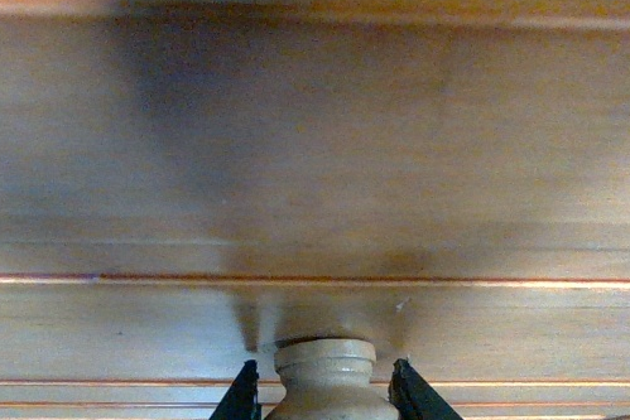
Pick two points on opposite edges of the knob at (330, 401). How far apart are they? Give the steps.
Real size ≈ 1.8 cm
Opposite edges: (269, 413), (377, 392)
Size in the image = sqrt((377 - 269)^2 + (413 - 392)^2) = 110 px
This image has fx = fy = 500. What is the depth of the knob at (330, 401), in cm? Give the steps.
Distance = focal length * real size / size in the image = 500 * 1.8 / 110 = 8.2 cm
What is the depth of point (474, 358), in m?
0.100
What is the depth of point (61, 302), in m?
0.071
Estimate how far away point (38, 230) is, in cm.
6.1
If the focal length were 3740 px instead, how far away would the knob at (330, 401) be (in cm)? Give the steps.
Distance = focal length * real size / size in the image = 3740 * 1.8 / 110 = 61.2 cm
